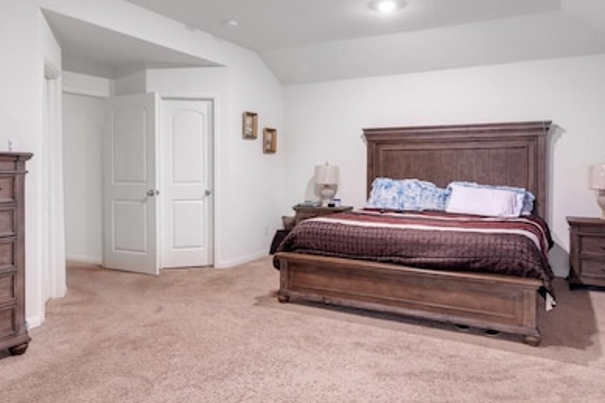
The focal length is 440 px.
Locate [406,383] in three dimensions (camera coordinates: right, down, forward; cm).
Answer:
(53, 92, 235)

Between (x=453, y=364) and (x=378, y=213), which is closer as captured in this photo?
(x=453, y=364)

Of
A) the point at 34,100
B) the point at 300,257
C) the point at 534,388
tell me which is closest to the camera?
the point at 534,388

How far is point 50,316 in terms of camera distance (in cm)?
333

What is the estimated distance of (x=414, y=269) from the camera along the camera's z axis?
10.4 feet

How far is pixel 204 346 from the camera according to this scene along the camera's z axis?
9.25ft

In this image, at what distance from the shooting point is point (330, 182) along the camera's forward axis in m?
5.39

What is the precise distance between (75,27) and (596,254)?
16.0 ft

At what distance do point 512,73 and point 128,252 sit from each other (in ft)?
14.9

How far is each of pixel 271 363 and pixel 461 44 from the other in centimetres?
366

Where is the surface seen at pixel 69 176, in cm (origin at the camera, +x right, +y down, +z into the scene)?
(-275, -30, 511)

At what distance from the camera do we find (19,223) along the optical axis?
8.59 ft

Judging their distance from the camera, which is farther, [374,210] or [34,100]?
[374,210]

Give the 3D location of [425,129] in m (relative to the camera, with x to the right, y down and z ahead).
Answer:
(1.39, -0.83, 5.01)

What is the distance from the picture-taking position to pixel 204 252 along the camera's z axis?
4985mm

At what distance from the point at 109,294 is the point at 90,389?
177 cm

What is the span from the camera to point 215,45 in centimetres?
462

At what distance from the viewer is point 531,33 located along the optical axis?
4.15m

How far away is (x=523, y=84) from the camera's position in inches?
182

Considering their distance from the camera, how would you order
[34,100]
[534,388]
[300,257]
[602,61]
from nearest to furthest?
[534,388] < [34,100] < [300,257] < [602,61]

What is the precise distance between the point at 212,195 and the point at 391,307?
2471 mm

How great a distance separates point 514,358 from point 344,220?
1.64m

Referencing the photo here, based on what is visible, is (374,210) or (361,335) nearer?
(361,335)
